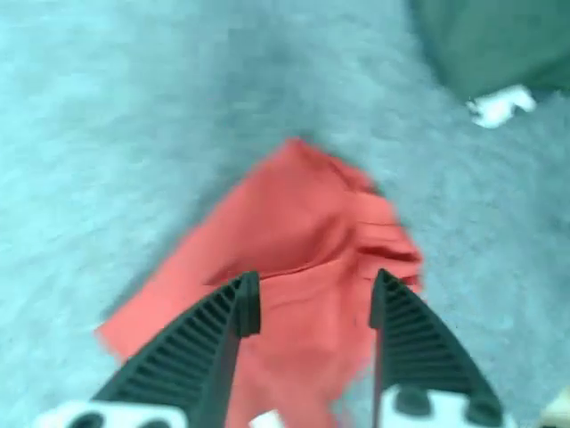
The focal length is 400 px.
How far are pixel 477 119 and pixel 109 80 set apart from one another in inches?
7.01

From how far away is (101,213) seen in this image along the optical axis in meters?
0.210

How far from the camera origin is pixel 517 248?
0.690 ft

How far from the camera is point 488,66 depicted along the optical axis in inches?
7.43

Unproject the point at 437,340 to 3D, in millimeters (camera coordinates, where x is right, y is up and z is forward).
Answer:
(37, -30, 94)

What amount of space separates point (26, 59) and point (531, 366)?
0.305 m

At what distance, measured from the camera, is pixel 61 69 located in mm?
192

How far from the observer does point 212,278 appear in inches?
8.55

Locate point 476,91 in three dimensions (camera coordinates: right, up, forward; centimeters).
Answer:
(9.4, 5.6, 19.3)

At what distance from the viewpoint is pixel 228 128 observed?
7.83 inches

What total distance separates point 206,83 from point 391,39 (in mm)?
89

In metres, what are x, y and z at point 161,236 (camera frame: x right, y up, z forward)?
(-0.061, -0.014, 0.212)

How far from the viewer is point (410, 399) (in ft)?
0.246

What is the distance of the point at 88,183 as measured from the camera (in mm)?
206

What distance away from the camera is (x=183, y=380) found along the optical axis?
0.085 metres

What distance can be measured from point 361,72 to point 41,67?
15.1cm

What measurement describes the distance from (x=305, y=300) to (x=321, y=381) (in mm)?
50

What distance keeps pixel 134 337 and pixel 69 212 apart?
0.076m
